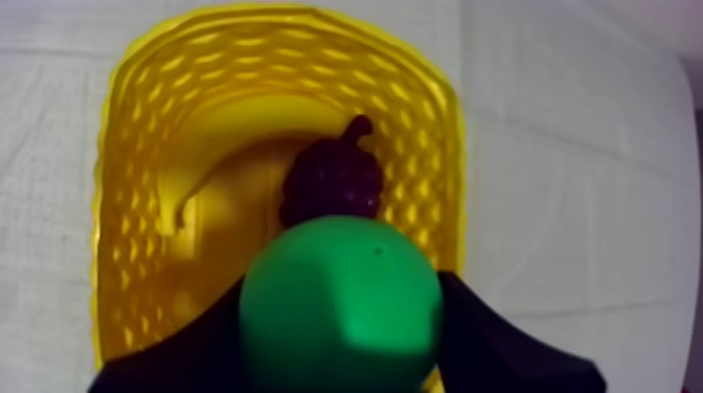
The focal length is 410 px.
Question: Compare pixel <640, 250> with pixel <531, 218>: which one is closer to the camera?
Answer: Closer: pixel <531, 218>

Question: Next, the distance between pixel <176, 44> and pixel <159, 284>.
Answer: They're about 5.3 inches apart.

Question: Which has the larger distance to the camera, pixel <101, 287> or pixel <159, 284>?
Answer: It's pixel <159, 284>.

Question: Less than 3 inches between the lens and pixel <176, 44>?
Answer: No.

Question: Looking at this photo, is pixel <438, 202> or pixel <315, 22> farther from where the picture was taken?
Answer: Pixel <438, 202> lies farther out.

